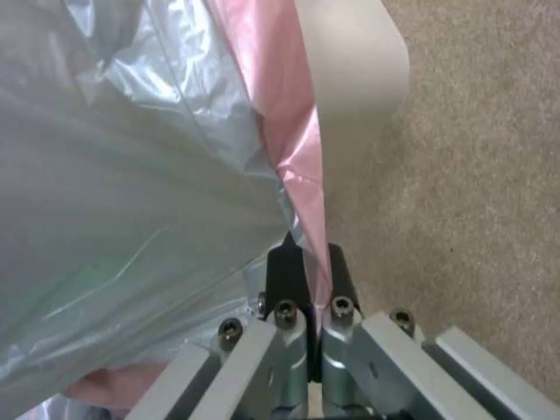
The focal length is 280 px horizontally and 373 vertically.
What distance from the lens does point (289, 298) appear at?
0.100 meters

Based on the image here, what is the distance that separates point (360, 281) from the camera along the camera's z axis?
1.269 feet

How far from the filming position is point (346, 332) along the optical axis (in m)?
0.088

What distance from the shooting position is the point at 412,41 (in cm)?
38.4

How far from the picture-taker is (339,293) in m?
0.098
